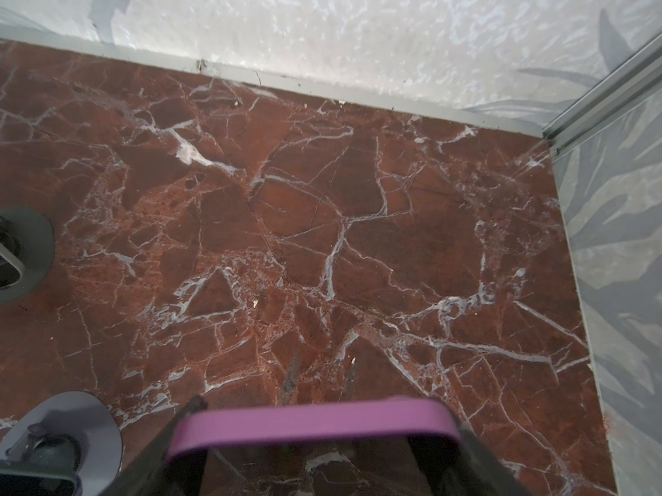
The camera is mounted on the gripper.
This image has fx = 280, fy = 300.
1. Which one is less deep in the scene, the spot at column 51, row 342 or the spot at column 485, row 346?
The spot at column 51, row 342
2. For this image, determine the depth of the spot at column 460, row 325. No need to be exact. Spell it out.
Twenty-nine centimetres
3. Please verify whether the lens is less than 10 centimetres from the spot at column 45, row 132. (yes/no)
No
